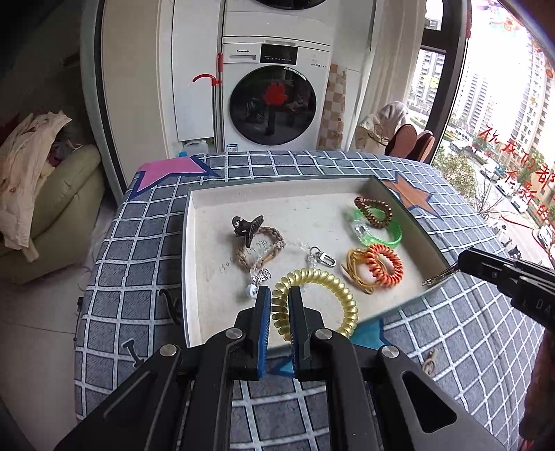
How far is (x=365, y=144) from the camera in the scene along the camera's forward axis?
3.119 ft

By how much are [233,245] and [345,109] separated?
1.388 metres

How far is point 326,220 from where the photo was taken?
11.00 inches

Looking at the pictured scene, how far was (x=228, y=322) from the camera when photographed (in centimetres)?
17.7

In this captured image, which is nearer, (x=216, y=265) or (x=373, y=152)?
(x=216, y=265)

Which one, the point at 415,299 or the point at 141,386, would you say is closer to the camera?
the point at 141,386

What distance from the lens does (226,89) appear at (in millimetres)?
893

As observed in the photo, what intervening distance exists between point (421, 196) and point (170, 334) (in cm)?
47.7

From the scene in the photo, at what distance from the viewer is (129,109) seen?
1.965 feet

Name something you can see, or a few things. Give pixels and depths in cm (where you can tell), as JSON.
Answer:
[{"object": "yellow spiral hair tie", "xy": [316, 298]}, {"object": "tray", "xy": [278, 194], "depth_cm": 29.9}, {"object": "brown spiral tie", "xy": [375, 212]}, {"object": "braided tan bracelet", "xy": [264, 248]}, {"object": "green bangle", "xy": [380, 232]}, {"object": "orange spiral tie", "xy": [383, 265]}]

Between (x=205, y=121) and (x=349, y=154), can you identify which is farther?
(x=205, y=121)

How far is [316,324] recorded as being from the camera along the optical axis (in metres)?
0.087

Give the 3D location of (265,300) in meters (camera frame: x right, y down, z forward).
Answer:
(-0.007, 0.032, 0.103)

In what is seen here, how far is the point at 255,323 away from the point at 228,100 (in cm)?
117.4

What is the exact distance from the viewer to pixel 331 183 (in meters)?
0.312

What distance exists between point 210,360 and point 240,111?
120.1 cm

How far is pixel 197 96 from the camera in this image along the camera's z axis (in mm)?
899

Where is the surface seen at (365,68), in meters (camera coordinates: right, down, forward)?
(0.589, -1.161, 1.047)
